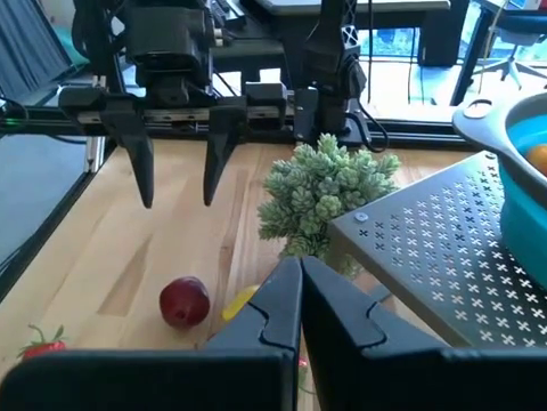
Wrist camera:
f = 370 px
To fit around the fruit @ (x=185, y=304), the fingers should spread 4.4 cm.
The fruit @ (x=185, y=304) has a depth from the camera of 32.9 cm.
